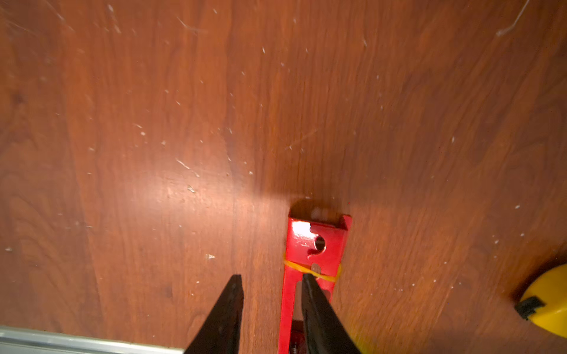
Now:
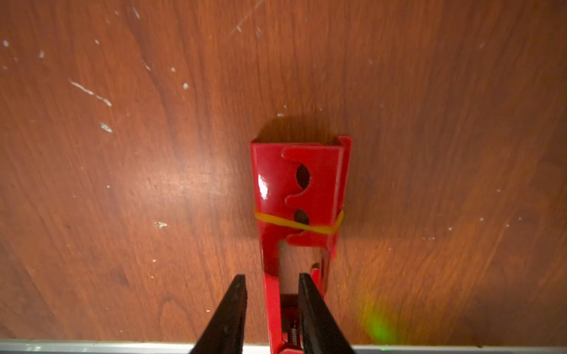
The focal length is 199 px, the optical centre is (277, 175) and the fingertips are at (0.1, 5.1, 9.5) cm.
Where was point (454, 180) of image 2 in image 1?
[416, 252]
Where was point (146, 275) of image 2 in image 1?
[188, 292]
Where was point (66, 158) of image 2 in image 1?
[157, 204]
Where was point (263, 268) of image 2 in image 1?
[279, 298]
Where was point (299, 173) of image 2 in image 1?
[318, 242]
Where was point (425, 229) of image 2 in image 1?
[396, 283]
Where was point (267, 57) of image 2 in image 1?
[305, 165]
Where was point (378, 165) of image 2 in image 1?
[367, 236]
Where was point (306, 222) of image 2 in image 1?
[318, 272]
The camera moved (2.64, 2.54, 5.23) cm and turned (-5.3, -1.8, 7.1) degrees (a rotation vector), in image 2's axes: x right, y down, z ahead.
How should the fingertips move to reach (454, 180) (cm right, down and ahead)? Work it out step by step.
Same point in image 1: (416, 252)
Lens distortion: small, but non-square pixels can throw off triangulation
Depth ≈ 10.6 cm
Right of the camera = (x − centre x) × depth / focal length = (454 − 277) × 10.6 / 199 = 9.4 cm
Down from the camera = (y − centre y) × depth / focal length = (180 − 175) × 10.6 / 199 = 0.3 cm
From the fingertips = (right, down, depth) − fingertips = (9.4, 0.3, 10.6) − (0.1, 5.1, 9.5) = (9.3, -4.8, 1.1) cm
Between the fingers? no
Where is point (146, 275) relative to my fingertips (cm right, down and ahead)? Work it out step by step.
Same point in image 1: (188, 292)
Lens distortion: small
Without the rotation = (188, 292) rotated by (5.3, 1.8, -7.1) degrees = (213, 276)
Parallax in x = 213 − 146 = 67 px
Pixels from centre = 213 − 277 = -64 px
Depth = (focal length × move right − pixels from centre × move ahead) / parallax = (199 × 2.64 − (-64) × 5.23) / 67 = (525.36 − (-334.72)) / 67 = 860.08 / 67 = 12.8 cm
Right of the camera ≈ -8.4 cm
Down from the camera ≈ 6.0 cm
From the fingertips = (right, down, depth) − fingertips = (-8.4, 6.0, 12.8) − (0.1, 5.1, 9.5) = (-8.5, 0.9, 3.3) cm
Between the fingers? no
